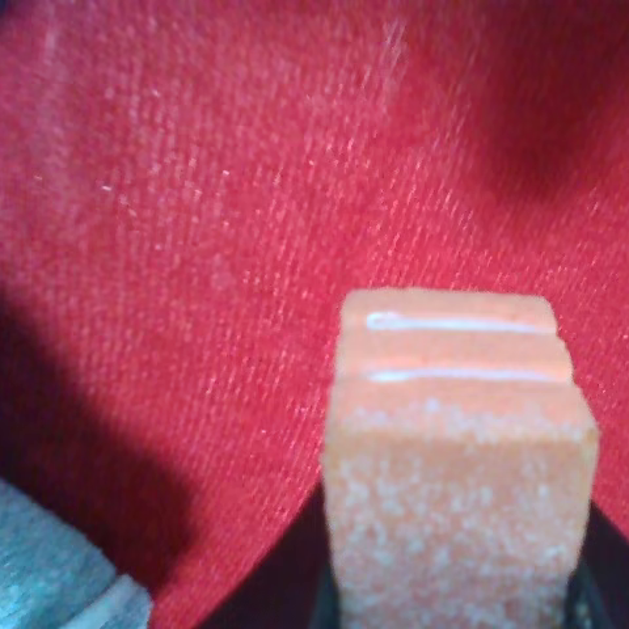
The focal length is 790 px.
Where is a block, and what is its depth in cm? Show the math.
Position in the image: (459, 459)
Edge pixels: (321, 458), (596, 458)
Size in pixels = 596 - 321 = 275 px
Real size ~ 2.7 cm
Distance from the camera = focal length * real size / size in pixels = 790 * 2.7 / 275 = 7.8 cm
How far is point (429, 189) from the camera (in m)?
0.195
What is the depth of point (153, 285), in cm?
20.1
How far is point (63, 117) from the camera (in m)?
0.176
